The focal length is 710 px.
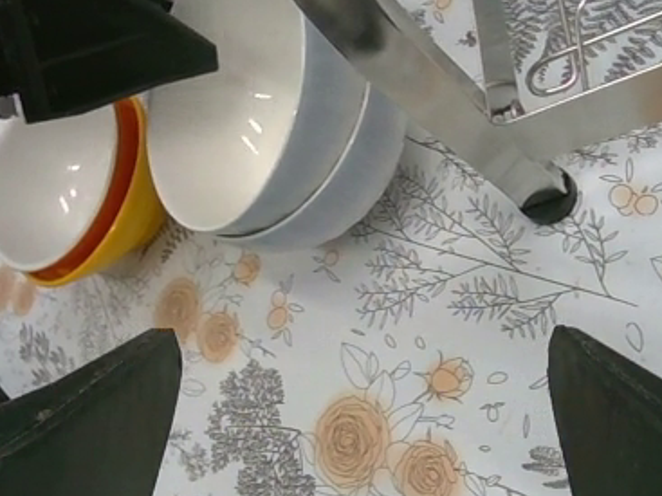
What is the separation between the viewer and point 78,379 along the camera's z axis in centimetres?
11.2

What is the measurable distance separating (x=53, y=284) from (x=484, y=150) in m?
0.273

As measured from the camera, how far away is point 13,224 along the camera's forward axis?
1.428ft

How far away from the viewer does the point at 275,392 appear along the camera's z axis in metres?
0.344

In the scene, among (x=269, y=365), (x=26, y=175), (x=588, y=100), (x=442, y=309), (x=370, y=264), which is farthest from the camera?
(x=26, y=175)

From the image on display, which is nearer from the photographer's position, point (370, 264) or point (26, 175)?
point (370, 264)

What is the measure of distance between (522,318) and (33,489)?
21.8 cm

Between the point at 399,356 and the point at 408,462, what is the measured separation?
4.5cm

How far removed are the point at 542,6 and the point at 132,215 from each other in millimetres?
234

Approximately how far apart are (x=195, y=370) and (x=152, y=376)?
259 millimetres

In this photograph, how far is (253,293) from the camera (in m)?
0.374

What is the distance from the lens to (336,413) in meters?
0.318

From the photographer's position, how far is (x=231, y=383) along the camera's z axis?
36.5 cm

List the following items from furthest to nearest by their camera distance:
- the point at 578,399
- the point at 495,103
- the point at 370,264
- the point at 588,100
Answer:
the point at 370,264 → the point at 495,103 → the point at 588,100 → the point at 578,399

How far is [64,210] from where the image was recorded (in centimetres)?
45.1

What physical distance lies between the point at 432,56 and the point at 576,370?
4.00 inches

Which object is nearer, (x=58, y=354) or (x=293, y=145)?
(x=293, y=145)

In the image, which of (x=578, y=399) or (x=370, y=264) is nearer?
(x=578, y=399)

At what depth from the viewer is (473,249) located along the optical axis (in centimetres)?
29.7

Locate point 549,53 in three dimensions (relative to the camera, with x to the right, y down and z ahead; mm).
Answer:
(95, -84, 302)

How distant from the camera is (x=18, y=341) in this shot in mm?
510

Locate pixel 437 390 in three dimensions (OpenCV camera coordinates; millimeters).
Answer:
(44, 59, 289)

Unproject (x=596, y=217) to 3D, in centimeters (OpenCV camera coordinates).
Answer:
(10.2, -1.2, 26.7)
